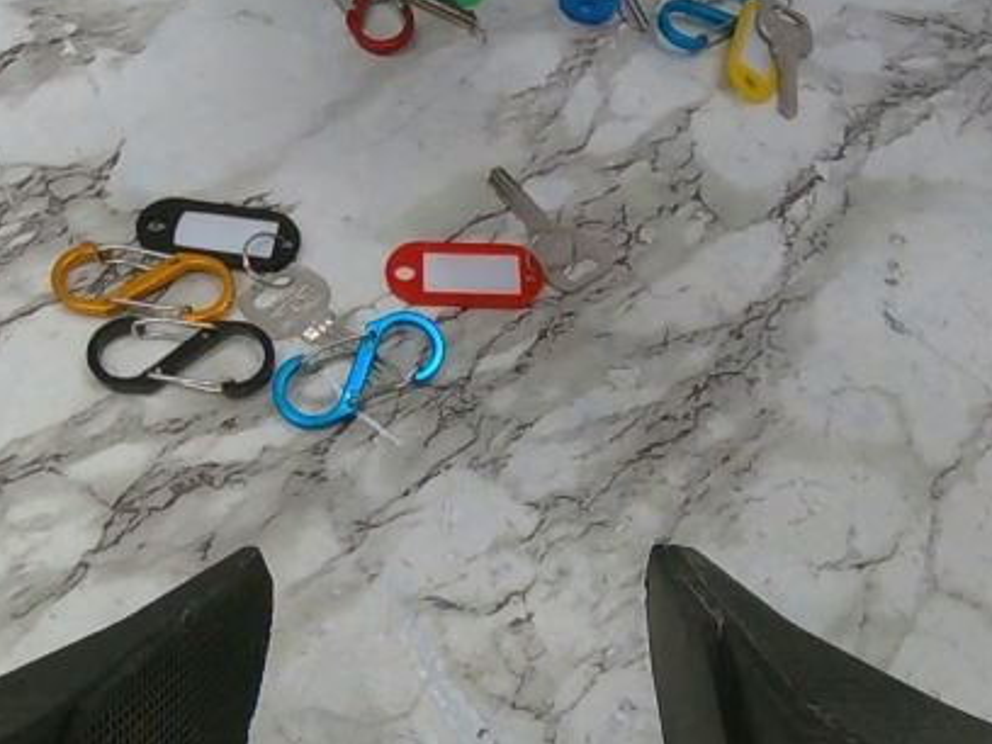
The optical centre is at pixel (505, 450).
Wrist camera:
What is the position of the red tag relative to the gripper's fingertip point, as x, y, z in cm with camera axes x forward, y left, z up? [14.4, 1.6, 7.3]
